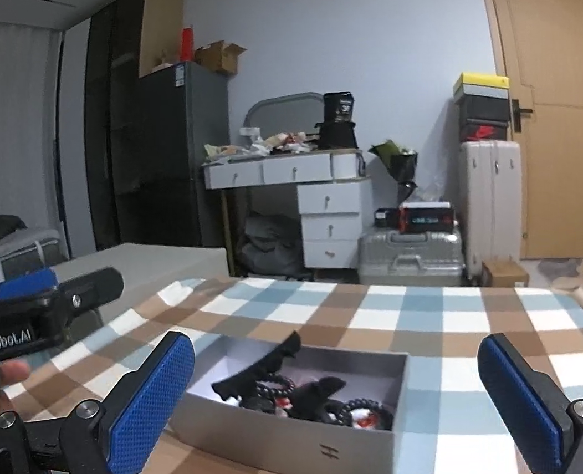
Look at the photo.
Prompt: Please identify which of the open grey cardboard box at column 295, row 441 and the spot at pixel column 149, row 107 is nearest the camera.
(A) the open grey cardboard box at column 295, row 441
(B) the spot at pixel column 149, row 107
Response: (A) the open grey cardboard box at column 295, row 441

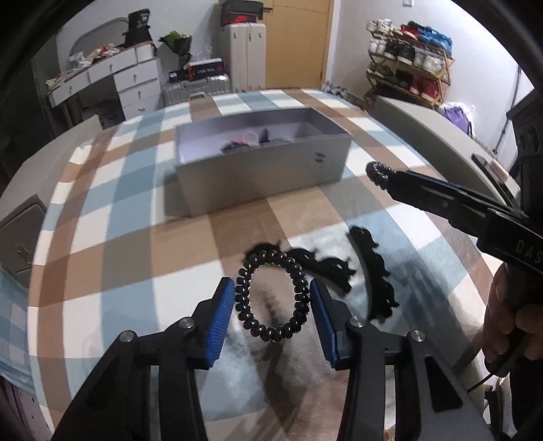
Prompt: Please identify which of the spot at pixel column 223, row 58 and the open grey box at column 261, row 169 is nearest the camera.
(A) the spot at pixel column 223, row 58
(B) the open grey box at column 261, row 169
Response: (B) the open grey box at column 261, row 169

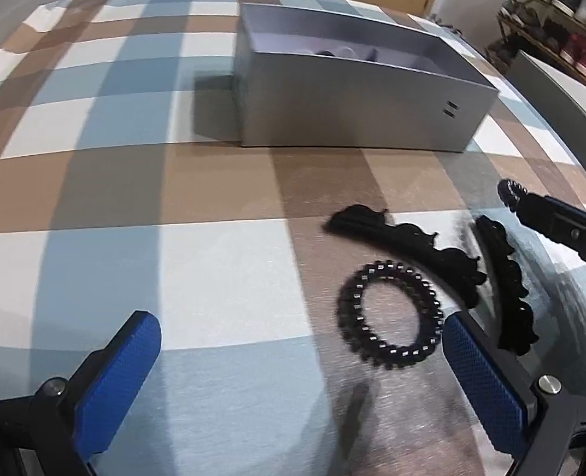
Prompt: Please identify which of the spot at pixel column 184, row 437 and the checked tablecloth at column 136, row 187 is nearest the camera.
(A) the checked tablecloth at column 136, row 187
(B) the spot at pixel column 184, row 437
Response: (B) the spot at pixel column 184, row 437

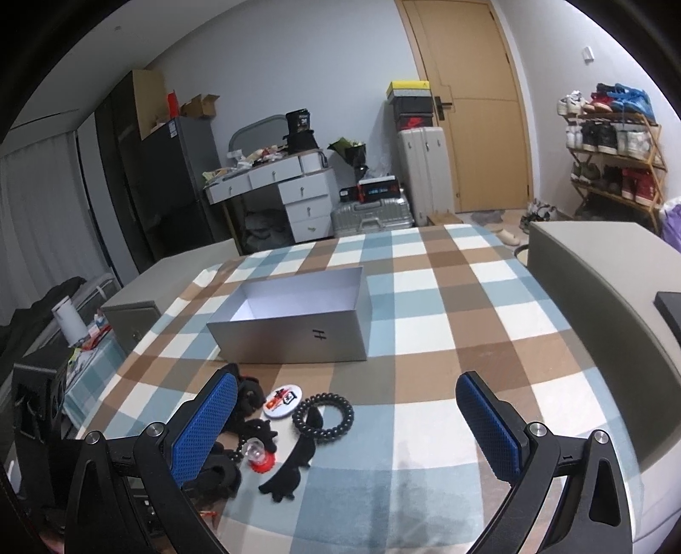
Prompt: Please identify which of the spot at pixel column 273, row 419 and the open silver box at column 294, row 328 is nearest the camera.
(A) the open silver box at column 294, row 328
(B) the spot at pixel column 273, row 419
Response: (B) the spot at pixel column 273, row 419

